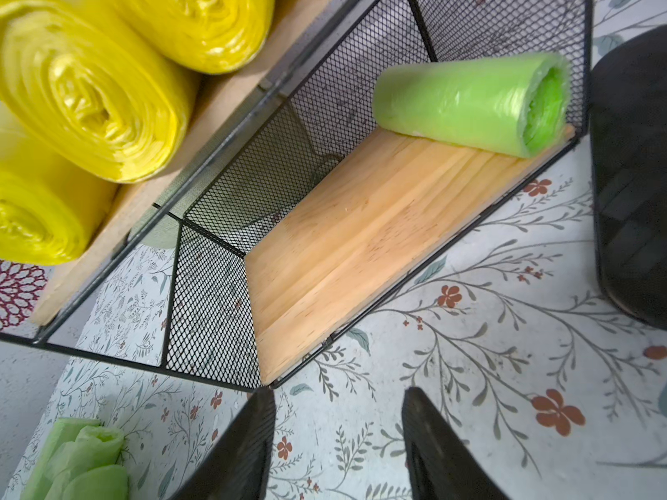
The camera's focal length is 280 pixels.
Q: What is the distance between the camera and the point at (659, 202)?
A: 12 cm
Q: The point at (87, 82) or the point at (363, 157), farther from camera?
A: The point at (363, 157)
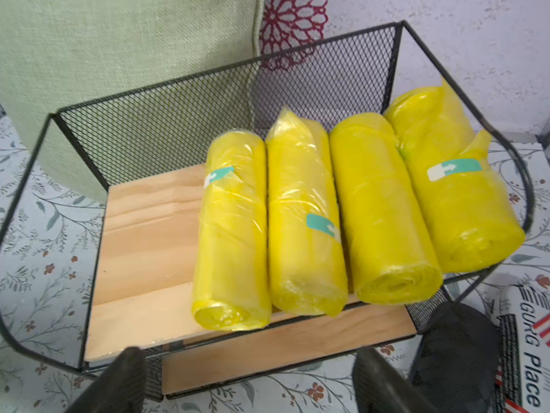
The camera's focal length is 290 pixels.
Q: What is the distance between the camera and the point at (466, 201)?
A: 18 cm
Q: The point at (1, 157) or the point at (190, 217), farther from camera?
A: The point at (1, 157)
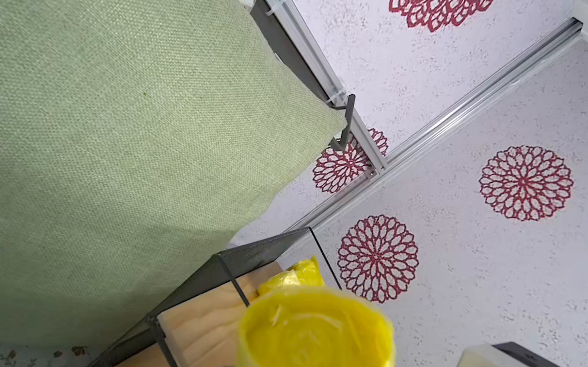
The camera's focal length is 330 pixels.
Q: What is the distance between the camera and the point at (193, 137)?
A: 28 cm
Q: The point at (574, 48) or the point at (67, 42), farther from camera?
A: The point at (574, 48)
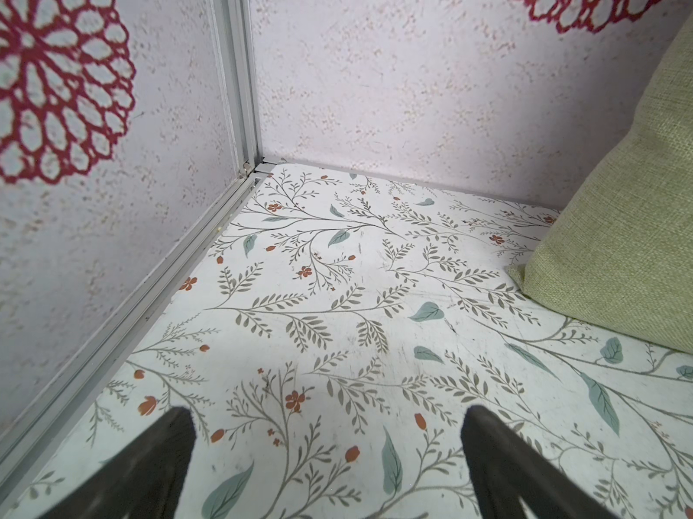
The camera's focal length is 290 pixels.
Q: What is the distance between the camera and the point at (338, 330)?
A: 24 cm
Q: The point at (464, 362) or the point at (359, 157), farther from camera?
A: The point at (359, 157)
